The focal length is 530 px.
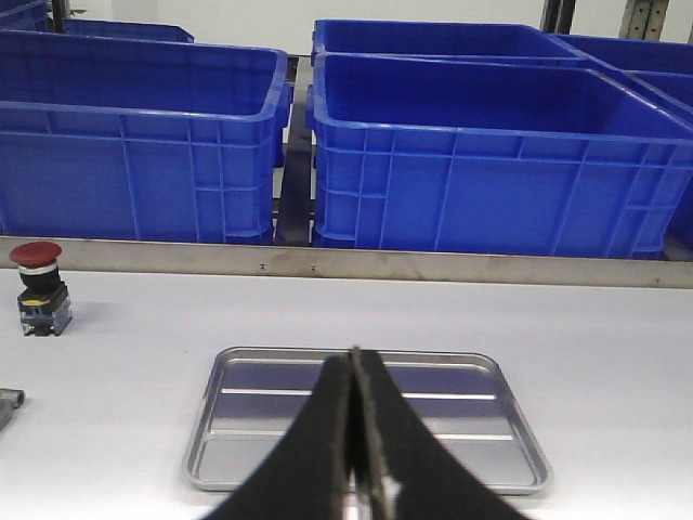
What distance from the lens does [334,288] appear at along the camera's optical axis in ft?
1.913

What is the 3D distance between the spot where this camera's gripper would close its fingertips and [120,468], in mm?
289

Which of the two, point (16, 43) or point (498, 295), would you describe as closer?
point (498, 295)

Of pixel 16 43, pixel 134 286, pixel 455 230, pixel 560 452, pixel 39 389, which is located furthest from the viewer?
pixel 16 43

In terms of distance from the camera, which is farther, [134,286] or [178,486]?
[134,286]

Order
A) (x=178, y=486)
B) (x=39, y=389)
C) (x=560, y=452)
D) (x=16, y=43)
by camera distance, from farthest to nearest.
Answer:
(x=16, y=43), (x=39, y=389), (x=560, y=452), (x=178, y=486)

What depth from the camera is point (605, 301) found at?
59.1 cm

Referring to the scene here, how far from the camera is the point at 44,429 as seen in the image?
369 mm

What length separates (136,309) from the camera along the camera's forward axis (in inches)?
20.50

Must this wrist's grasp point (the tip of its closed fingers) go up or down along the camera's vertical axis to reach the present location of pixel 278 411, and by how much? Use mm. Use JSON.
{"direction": "down", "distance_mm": 89}

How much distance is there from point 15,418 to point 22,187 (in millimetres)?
274

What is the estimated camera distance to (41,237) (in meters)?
0.578

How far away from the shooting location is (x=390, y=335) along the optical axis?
50.6cm

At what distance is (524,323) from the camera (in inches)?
21.26

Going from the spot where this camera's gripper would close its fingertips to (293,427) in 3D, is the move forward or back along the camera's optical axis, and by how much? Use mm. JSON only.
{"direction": "back", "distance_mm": 32}

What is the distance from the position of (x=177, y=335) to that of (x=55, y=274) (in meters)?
0.114

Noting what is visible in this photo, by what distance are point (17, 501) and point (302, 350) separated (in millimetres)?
221

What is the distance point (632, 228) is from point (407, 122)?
0.375 meters

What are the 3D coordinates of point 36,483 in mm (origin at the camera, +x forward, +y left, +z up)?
(327, 187, -143)

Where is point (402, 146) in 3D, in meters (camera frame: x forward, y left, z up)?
(0.544, -0.060, 0.103)

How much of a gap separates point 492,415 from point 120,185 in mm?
421

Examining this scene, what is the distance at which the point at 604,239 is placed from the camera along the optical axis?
0.605m

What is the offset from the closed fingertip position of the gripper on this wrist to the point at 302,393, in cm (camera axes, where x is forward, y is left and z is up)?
(29.9, 3.5, -8.2)

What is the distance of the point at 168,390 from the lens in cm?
41.4

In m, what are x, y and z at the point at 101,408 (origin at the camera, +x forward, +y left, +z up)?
(0.390, 0.176, -0.117)

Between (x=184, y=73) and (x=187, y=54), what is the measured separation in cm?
2.7

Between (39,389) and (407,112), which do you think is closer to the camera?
(39,389)
